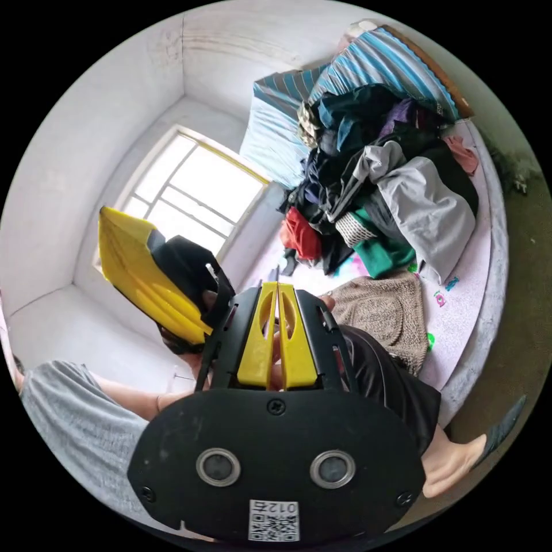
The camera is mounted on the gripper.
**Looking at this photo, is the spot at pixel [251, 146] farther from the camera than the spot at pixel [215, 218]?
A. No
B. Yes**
A

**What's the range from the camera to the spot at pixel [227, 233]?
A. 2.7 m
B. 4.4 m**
A

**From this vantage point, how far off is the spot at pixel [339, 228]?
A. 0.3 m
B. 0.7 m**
B

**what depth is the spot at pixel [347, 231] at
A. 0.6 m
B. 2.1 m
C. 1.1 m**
A

